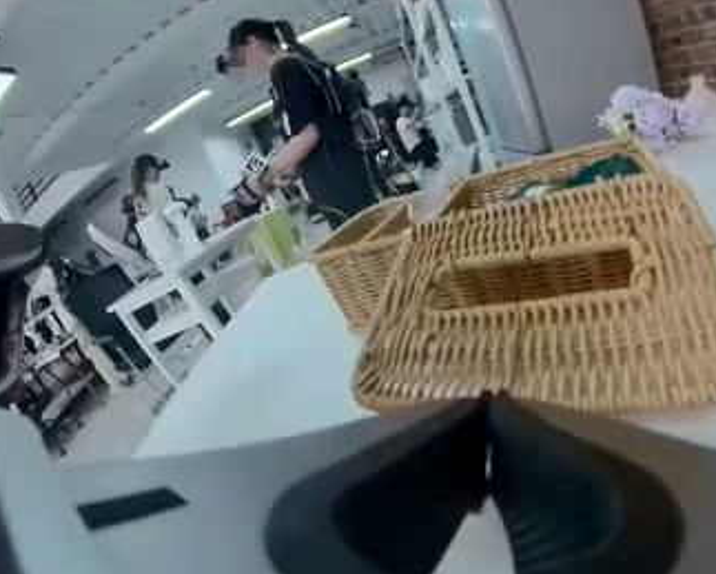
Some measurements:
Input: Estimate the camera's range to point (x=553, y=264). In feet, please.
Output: 0.5 feet
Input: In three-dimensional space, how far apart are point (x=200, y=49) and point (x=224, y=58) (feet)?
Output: 11.0 feet
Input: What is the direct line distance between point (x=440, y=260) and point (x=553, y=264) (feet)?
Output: 0.2 feet
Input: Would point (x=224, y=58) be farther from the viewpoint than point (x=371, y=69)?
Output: no
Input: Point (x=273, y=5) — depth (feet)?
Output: 10.7 feet
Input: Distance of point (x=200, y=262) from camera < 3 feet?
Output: no
